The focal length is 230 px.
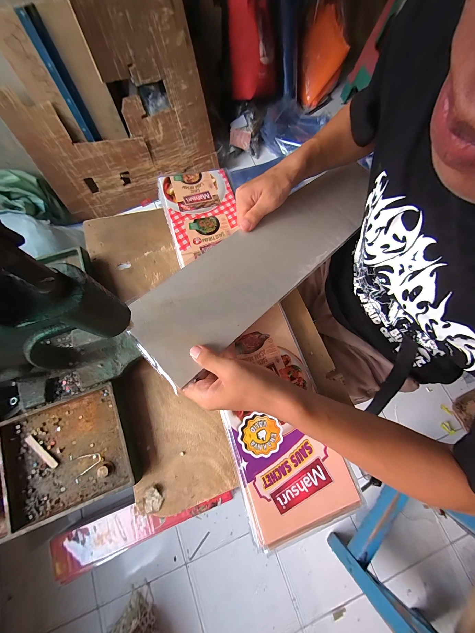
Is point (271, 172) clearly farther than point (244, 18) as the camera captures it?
No

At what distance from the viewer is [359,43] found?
5.483 ft

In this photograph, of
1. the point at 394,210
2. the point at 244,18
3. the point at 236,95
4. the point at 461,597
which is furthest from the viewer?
the point at 236,95

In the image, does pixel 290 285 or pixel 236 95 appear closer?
pixel 290 285

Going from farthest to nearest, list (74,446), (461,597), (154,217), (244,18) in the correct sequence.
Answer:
1. (244,18)
2. (461,597)
3. (154,217)
4. (74,446)

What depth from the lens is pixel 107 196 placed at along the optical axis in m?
1.198

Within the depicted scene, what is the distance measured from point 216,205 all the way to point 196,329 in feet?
0.835

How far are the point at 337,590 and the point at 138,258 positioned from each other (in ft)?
4.524

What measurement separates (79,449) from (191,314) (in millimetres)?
228

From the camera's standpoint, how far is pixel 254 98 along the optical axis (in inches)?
54.79

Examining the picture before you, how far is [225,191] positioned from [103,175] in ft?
3.478

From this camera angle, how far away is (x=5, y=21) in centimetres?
75.5

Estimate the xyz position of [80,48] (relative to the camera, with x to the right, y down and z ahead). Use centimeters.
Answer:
(-59.0, -100.6, 85.4)

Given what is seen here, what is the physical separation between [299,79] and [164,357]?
223.1cm

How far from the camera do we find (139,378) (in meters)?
0.343

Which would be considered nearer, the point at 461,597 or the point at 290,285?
the point at 290,285

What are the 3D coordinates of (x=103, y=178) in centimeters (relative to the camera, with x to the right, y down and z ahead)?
(-67.3, -69.2, 114.2)

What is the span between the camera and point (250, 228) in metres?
0.355

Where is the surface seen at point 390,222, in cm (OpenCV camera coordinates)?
(18.3, -11.3, 27.3)

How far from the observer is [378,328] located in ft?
1.346

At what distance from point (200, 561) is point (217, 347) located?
1068 millimetres

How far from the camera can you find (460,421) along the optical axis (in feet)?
3.397

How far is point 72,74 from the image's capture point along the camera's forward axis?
2.910ft
